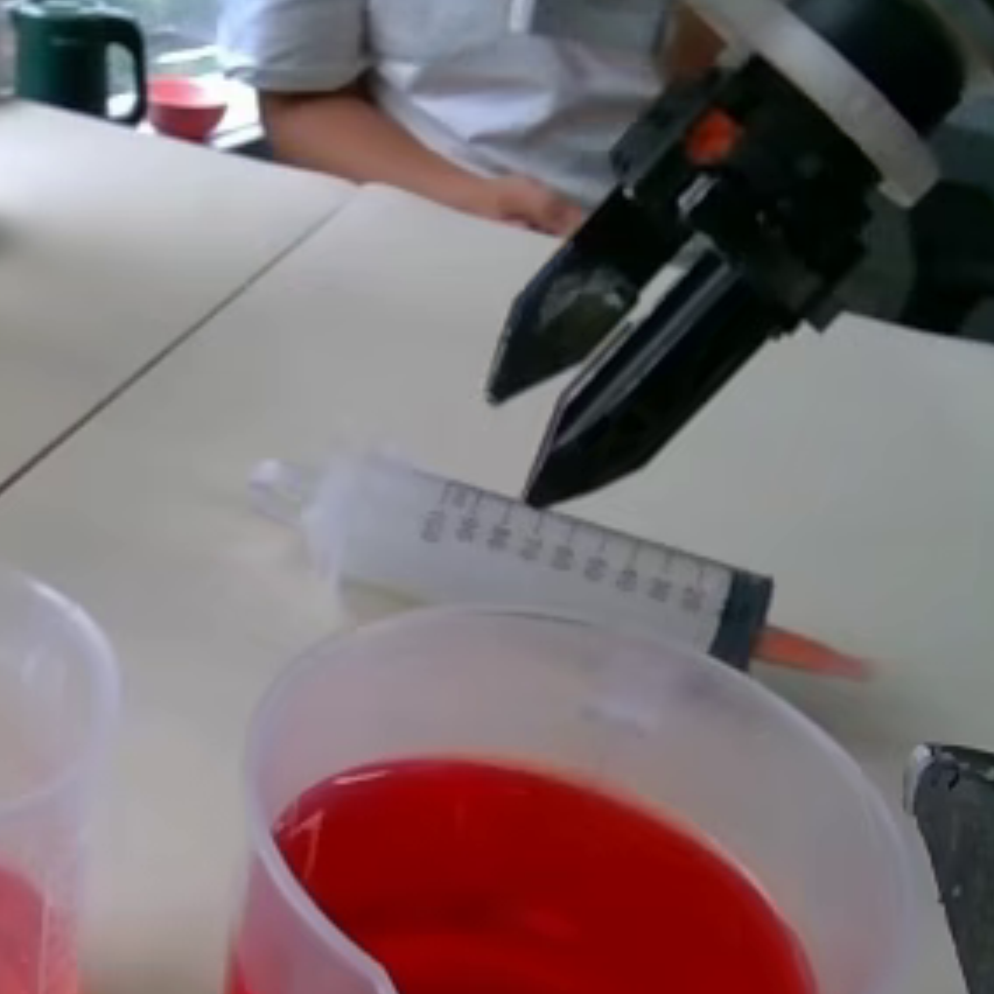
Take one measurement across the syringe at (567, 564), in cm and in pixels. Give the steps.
Physical size ≈ 16.3 cm
Edge pixels: (254, 493), (769, 611)
Apparent size = √((769 - 254)² + (611 - 493)²) = 528 px
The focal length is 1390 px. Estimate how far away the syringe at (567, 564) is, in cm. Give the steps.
Depth = focal length × physical size / apparent size = 1390 × 16.3 / 528 = 42.9 cm
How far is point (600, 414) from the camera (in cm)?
33.8
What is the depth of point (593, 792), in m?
0.23
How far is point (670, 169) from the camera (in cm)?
34.4
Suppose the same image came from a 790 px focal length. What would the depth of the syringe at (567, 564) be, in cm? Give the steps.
Depth = focal length × physical size / apparent size = 790 × 16.3 / 528 = 24.4 cm
